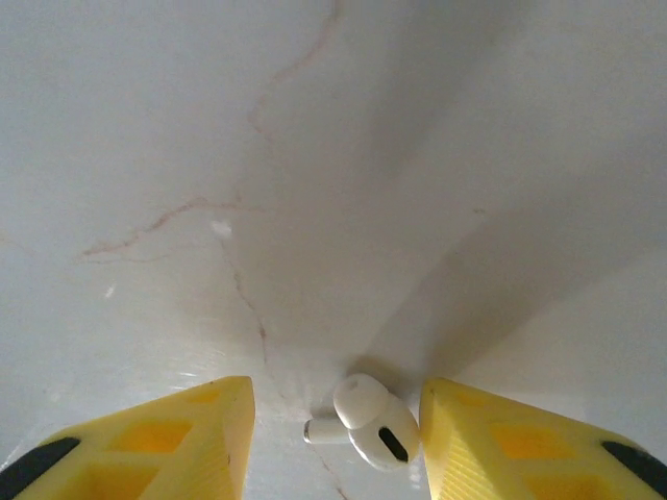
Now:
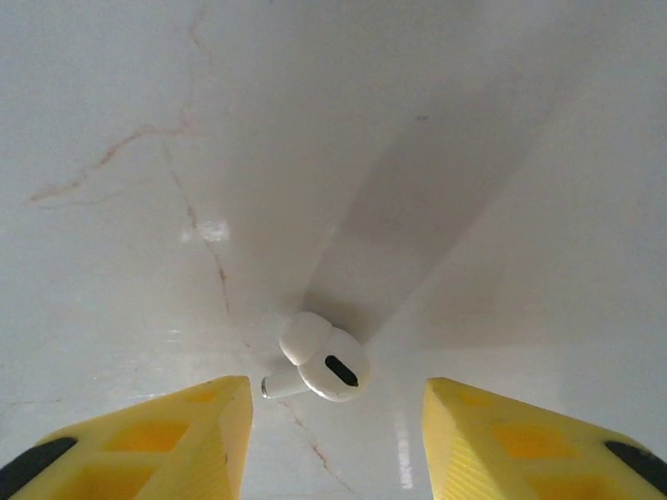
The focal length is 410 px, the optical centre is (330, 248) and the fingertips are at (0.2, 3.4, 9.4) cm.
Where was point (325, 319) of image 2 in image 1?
[381, 384]
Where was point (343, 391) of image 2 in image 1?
[390, 462]
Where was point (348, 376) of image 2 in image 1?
[399, 451]
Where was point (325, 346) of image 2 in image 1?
[381, 416]
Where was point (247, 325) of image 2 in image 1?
[285, 378]
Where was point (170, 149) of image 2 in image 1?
[221, 220]
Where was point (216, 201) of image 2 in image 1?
[262, 268]
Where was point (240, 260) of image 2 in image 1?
[282, 322]
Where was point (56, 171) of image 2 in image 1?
[110, 232]
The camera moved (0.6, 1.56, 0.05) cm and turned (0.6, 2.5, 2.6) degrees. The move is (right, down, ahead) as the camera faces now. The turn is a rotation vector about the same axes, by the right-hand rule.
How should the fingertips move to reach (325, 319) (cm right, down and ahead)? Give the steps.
Match in image 1: (381, 384)
Lens distortion: small
Corrected for the turn = (381, 384) rotated by (-0.6, -2.5, -2.6) degrees = (369, 386)
Shift in y = 386 - 319 = 67 px
Pixels from centre = 386 - 248 = 138 px
Depth = (focal length * move down - pixels from centre * move ahead) / shift = (410 * 1.56 - 138 * 0.05) / 67 = (639.6 - 6.9) / 67 = 632.7 / 67 = 9.4 cm
Right of the camera = (x - centre x) * depth / focal length = (325 - 330) * 9.4 / 410 = -0.1 cm
Down from the camera = (y - centre y) * depth / focal length = (319 - 248) * 9.4 / 410 = 1.6 cm
Offset = (right, down, depth) - fingertips = (-0.1, 1.6, 9.4) - (0.2, 3.4, 9.4) = (-0.3, -1.8, 0.0) cm
Would the fingertips close on that exact spot? maybe
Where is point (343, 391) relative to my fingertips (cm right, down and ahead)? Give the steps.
Match in image 1: (390, 462)
Lens distortion: small
Corrected for the turn = (390, 462) rotated by (-0.6, -2.5, -2.6) degrees = (382, 464)
Shift in y = 464 - 391 = 73 px
Pixels from centre = 464 - 248 = 216 px
Depth = (focal length * move down - pixels from centre * move ahead) / shift = (410 * 1.56 - 216 * 0.05) / 73 = (639.6 - 10.8) / 73 = 628.8 / 73 = 8.6 cm
Right of the camera = (x - centre x) * depth / focal length = (343 - 330) * 8.6 / 410 = 0.3 cm
Down from the camera = (y - centre y) * depth / focal length = (391 - 248) * 8.6 / 410 = 3.0 cm
Offset = (right, down, depth) - fingertips = (0.3, 3.0, 8.6) - (0.2, 3.4, 9.4) = (0.1, -0.4, -0.8) cm
Would the fingertips close on that exact spot? yes
